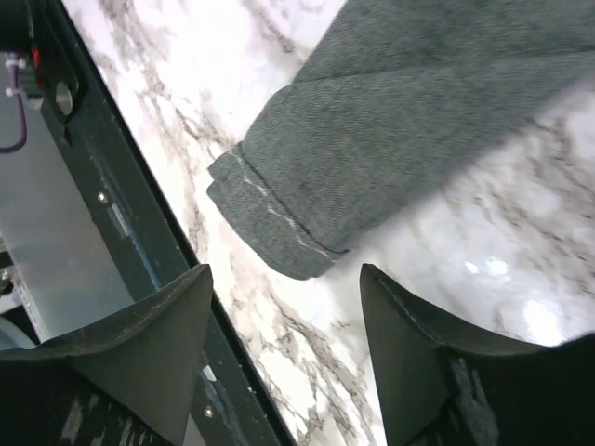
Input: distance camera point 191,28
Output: 23.6 centimetres
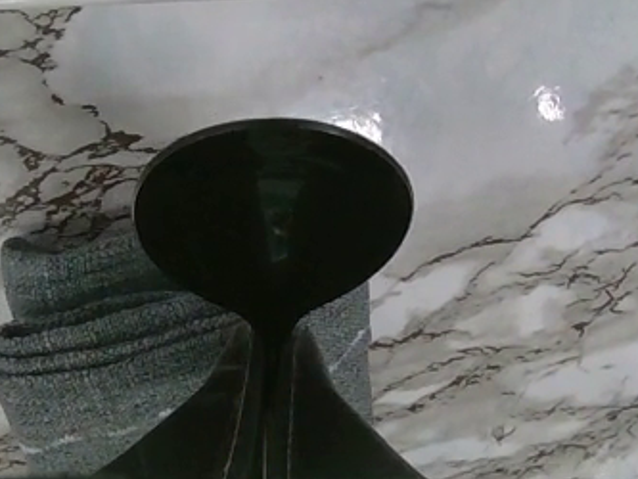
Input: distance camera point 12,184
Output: 16.0 centimetres
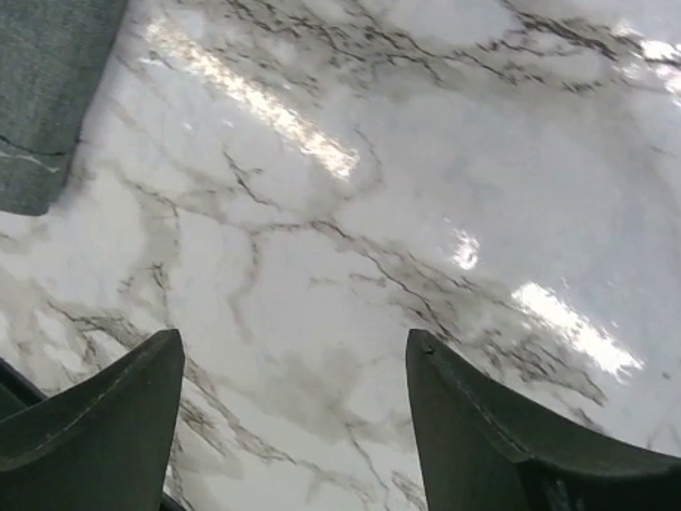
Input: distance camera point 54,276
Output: 30.4 centimetres
